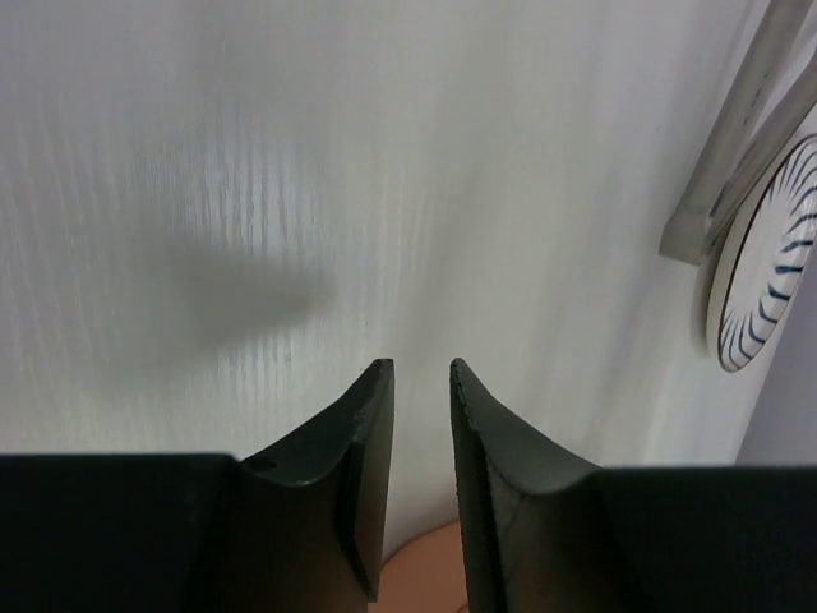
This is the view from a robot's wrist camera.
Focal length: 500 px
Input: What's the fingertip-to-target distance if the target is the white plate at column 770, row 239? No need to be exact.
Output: 0.43 meters
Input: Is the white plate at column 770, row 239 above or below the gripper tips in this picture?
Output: above
